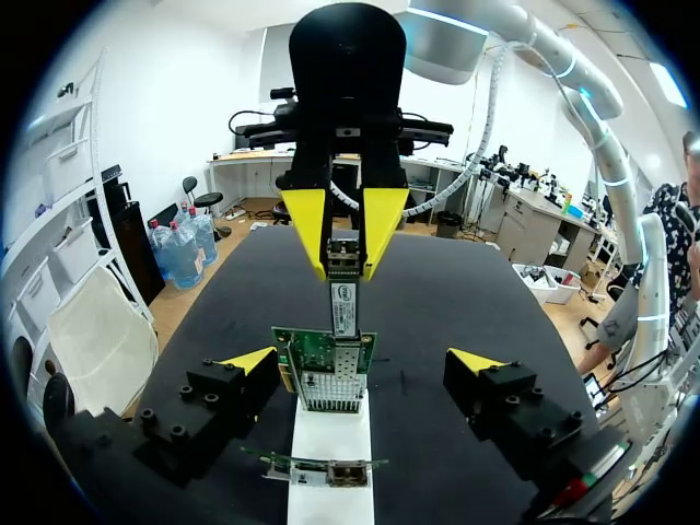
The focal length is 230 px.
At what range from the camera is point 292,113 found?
125 mm

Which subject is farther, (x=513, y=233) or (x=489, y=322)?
(x=513, y=233)

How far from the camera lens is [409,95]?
2.111 metres

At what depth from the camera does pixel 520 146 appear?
214.9 cm

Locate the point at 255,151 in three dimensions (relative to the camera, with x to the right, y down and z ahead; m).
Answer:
(-1.278, -1.410, 2.333)

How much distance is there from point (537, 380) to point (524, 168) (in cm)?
197.8

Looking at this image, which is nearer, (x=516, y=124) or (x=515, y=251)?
(x=515, y=251)

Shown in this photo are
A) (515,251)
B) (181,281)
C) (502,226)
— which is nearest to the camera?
(181,281)

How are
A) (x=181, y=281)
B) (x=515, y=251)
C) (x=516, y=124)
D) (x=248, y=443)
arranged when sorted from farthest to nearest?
(x=516, y=124), (x=515, y=251), (x=181, y=281), (x=248, y=443)

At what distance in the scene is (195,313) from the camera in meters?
0.305

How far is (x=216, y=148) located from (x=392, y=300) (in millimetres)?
2881

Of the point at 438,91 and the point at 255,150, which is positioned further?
the point at 255,150

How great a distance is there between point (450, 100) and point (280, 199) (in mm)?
2568

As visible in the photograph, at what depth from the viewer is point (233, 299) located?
346 mm

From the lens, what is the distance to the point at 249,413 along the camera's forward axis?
0.072 m

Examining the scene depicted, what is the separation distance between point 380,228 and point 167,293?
1.884m

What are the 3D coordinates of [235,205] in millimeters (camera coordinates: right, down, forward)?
(-1700, -849, 2726)

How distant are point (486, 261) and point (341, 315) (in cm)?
51.4

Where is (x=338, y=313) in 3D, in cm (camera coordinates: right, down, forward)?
(-1.2, 2.6, 12.8)

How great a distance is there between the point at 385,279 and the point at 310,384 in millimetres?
287

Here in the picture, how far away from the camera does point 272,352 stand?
0.353 ft

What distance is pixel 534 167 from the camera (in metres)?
2.236

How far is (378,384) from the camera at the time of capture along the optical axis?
253mm
